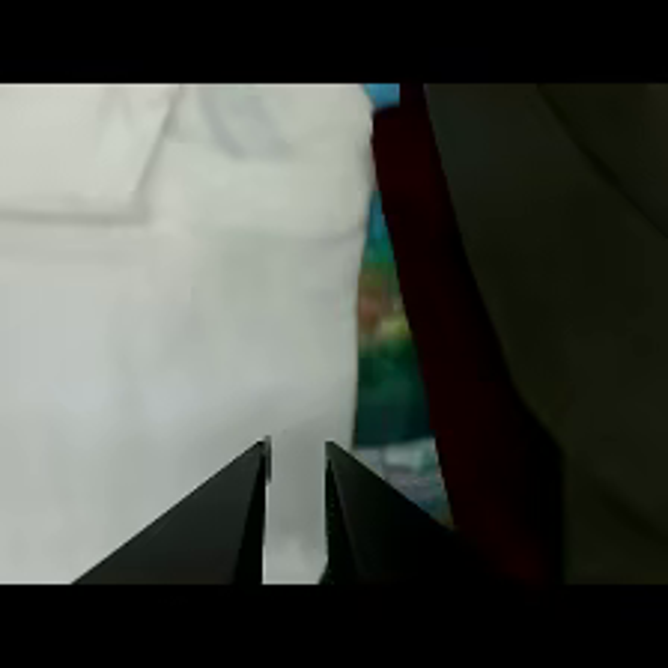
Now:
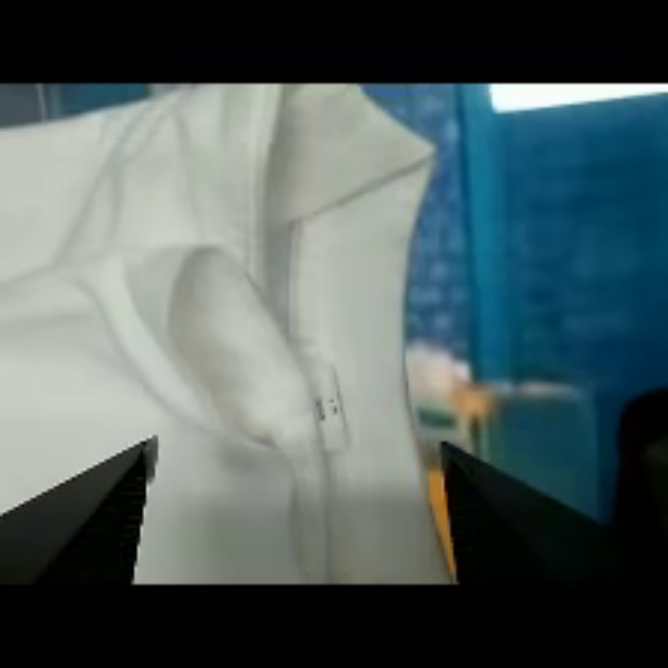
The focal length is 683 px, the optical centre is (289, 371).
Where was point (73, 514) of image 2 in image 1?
on the gripper
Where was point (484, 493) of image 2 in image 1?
on the gripper
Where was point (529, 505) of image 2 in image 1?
on the gripper
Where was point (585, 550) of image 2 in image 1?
on the gripper
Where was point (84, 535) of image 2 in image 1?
on the gripper
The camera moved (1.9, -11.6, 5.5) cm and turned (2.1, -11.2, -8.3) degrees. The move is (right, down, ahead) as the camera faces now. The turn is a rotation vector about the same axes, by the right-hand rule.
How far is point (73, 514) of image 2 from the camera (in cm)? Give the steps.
Match in image 1: it moves with the camera, so can't triangulate
Depth by eye ≈ 14.4 cm
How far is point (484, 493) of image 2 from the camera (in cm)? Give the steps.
Match in image 1: it moves with the camera, so can't triangulate
Depth by eye ≈ 16.2 cm
